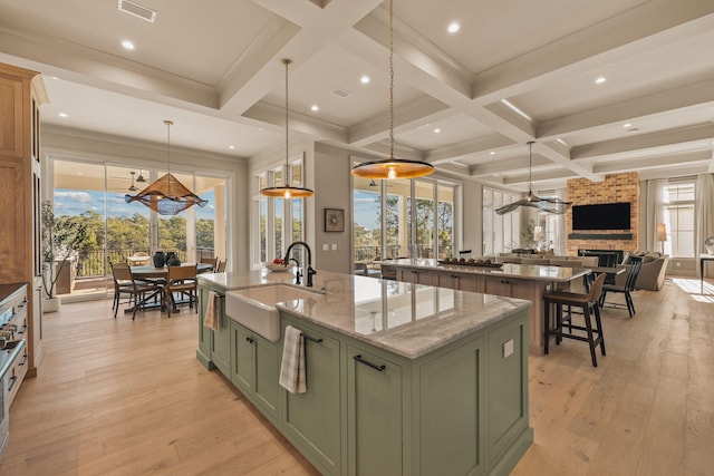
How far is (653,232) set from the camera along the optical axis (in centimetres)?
984

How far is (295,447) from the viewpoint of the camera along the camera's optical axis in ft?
6.52

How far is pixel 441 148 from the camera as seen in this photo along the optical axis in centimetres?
750

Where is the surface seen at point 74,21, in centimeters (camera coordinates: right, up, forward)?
(-256, 196, 296)

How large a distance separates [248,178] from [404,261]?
4.93 meters

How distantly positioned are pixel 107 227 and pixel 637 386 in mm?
8524

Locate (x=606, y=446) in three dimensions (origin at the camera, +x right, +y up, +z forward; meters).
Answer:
(1.55, -1.29, 2.03)

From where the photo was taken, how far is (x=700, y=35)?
3.13 meters

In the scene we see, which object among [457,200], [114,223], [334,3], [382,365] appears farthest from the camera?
[457,200]

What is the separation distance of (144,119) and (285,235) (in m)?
3.25

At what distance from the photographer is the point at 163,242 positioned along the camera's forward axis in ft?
23.6

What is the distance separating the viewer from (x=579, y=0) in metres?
2.70

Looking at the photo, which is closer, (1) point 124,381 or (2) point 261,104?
(1) point 124,381

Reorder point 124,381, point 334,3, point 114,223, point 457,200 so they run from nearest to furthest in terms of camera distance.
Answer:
point 334,3 < point 124,381 < point 114,223 < point 457,200

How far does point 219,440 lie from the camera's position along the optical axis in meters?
2.12

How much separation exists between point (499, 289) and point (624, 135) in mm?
5045

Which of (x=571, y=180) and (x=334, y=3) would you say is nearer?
(x=334, y=3)

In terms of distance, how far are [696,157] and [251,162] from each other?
1055 centimetres

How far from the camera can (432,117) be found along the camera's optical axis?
15.4ft

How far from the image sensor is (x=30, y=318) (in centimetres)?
302

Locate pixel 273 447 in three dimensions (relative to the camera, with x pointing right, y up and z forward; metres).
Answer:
(-0.52, -1.31, 2.05)

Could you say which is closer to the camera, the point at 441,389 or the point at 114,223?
the point at 441,389

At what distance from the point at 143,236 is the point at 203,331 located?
193 inches
